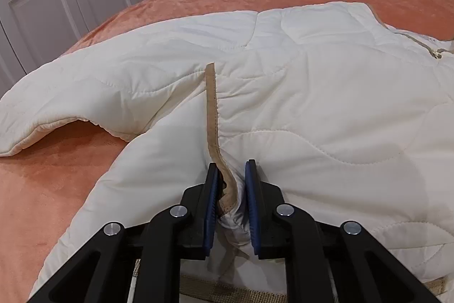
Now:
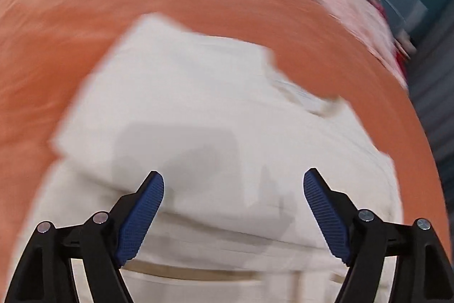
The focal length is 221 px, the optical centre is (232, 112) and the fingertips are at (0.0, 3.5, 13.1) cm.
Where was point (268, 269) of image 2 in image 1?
out of view
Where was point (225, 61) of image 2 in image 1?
[327, 17]
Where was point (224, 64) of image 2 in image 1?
[328, 19]
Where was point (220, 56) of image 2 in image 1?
[320, 15]
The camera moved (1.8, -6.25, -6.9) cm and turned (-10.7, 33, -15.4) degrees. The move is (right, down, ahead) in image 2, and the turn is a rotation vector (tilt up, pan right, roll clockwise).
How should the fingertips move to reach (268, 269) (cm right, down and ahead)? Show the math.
Match in image 1: out of view, so can't triangulate
Depth ≈ 17.4 cm
Right of the camera ≈ 3.5 cm
Down from the camera ≈ 15.3 cm
From the fingertips = (right, down, depth) − fingertips = (3.5, 15.3, 17.4) − (0.0, 3.5, 13.1) = (3.5, 11.8, 4.3) cm
Would the fingertips close on that exact spot? no
